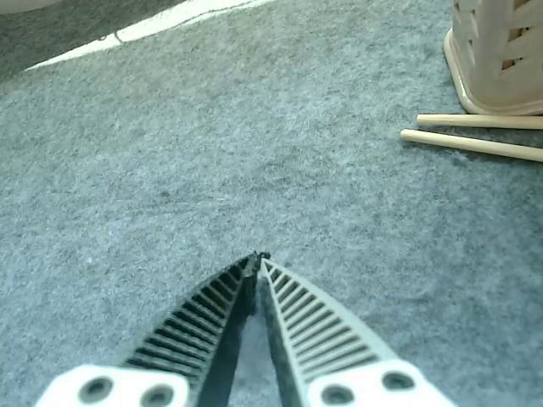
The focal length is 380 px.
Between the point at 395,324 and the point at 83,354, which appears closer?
the point at 395,324

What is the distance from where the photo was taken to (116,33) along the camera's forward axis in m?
0.360

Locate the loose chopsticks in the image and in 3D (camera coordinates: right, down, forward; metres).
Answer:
(475,145), at (0.094, -0.027, 0.178)

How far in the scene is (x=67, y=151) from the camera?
0.300 meters

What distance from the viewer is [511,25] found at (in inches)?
5.61

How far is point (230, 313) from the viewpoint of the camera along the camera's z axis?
0.098 m

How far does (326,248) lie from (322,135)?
0.069 meters

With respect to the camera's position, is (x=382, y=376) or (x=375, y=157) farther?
(x=375, y=157)

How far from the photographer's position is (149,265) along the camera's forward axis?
219mm

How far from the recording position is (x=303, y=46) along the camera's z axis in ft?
0.849

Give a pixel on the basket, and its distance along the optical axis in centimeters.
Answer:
(501, 59), 15.8 centimeters

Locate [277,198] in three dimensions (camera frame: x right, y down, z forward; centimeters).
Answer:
(0.3, -0.3, 20.9)

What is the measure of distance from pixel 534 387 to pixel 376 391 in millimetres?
108

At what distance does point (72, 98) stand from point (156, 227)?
0.590ft

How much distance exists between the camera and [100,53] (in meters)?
0.352

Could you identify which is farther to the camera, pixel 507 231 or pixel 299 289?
pixel 507 231

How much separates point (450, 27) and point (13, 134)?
0.356 meters

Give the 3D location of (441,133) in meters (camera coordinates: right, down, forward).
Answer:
(0.085, -0.035, 0.192)

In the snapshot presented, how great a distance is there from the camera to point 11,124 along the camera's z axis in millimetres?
351
